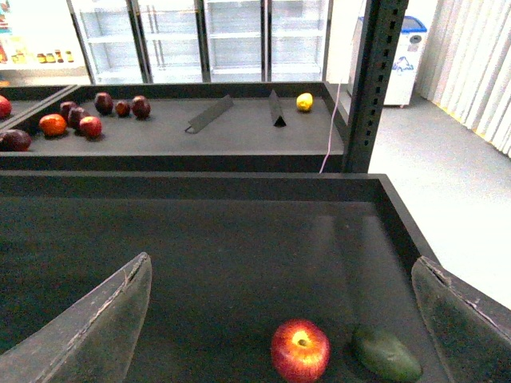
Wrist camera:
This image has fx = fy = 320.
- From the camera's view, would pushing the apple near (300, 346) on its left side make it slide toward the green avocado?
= yes
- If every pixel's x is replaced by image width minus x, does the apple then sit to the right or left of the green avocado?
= right
